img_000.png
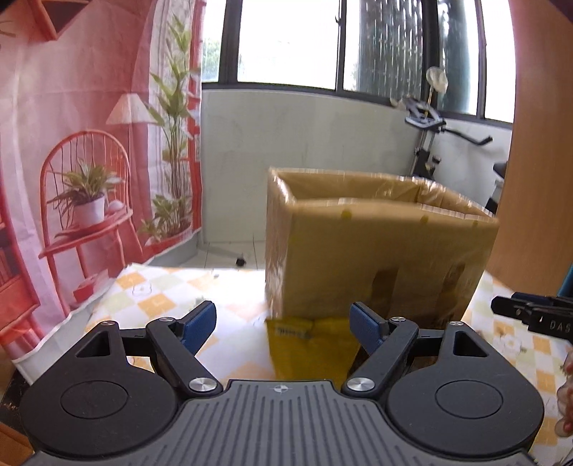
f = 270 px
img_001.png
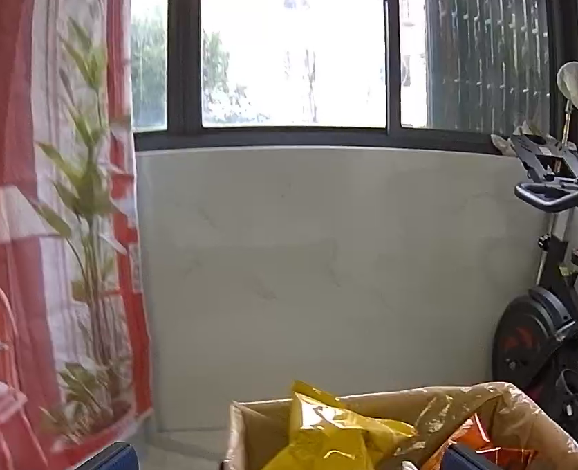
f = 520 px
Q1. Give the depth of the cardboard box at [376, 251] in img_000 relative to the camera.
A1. About 258 mm

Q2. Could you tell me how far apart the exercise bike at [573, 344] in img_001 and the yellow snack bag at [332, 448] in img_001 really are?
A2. About 1218 mm

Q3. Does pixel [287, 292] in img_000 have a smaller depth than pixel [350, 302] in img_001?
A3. Yes

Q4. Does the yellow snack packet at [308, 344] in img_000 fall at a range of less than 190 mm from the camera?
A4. No

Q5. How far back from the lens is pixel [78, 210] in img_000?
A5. About 698 mm

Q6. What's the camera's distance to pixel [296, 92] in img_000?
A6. About 1462 mm

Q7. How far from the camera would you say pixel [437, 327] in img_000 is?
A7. About 332 mm

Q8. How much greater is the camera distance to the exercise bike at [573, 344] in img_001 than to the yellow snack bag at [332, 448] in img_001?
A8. About 916 mm

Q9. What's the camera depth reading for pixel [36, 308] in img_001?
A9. About 1076 mm

